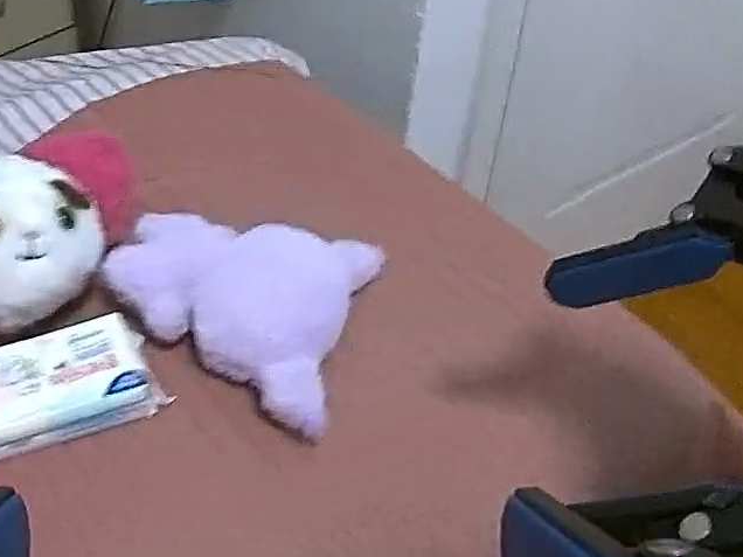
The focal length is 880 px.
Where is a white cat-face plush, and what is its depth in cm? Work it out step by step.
Position in the image: (9, 237)
Endpoints: (0, 155), (18, 333)
Span in the image = √((18 - 0)² + (333 - 155)²) = 179 px
Physical span ≈ 7.2 cm
Depth = focal length × physical span / span in the image = 880 × 7.2 / 179 = 35.4 cm
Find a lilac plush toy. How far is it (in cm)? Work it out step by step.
Position in the image: (262, 296)
Endpoints: (105, 260), (336, 341)
Span in the image = √((336 - 105)² + (341 - 260)²) = 245 px
Physical span ≈ 10.0 cm
Depth = focal length × physical span / span in the image = 880 × 10.0 / 245 = 35.9 cm
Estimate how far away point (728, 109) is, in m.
1.286
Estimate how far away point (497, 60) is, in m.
0.855
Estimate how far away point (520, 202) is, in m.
1.052
